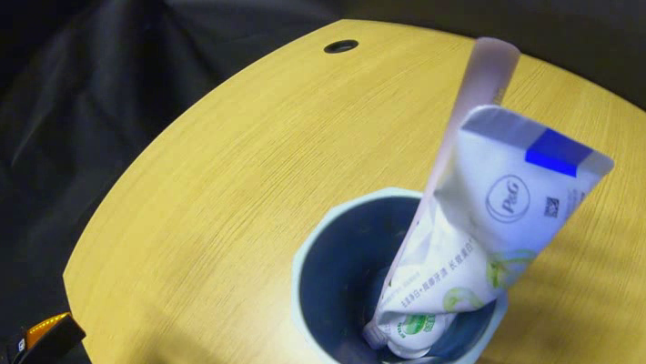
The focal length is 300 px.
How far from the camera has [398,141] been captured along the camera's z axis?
0.29m

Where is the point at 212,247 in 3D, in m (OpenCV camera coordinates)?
(-0.116, 0.066, 0.277)

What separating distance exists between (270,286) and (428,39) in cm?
47.3

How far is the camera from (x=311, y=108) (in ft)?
1.18

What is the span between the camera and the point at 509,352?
0.449 feet

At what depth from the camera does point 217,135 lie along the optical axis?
39.3cm

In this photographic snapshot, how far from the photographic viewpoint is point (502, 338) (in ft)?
0.48

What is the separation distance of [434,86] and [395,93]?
0.05 meters

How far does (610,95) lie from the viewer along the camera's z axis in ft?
0.85

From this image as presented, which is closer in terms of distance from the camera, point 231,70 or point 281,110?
point 281,110

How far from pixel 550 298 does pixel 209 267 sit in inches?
11.94

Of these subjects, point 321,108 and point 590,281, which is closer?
point 590,281

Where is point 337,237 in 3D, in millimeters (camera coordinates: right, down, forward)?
(5, 25, 115)

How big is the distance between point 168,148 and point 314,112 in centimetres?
25.1

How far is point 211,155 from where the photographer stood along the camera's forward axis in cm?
36.8

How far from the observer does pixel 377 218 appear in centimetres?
11.8

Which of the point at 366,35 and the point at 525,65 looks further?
the point at 366,35

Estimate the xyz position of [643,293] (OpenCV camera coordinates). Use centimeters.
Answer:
(26.0, 8.7, 11.1)

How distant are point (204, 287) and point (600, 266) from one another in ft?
1.18

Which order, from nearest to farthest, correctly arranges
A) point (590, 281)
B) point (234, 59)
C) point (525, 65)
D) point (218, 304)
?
point (590, 281) → point (218, 304) → point (525, 65) → point (234, 59)

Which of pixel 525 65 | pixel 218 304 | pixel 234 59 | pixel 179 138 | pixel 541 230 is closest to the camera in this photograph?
pixel 541 230

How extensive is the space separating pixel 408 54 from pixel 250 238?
36.4 centimetres

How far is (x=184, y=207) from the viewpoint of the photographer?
1.073 ft
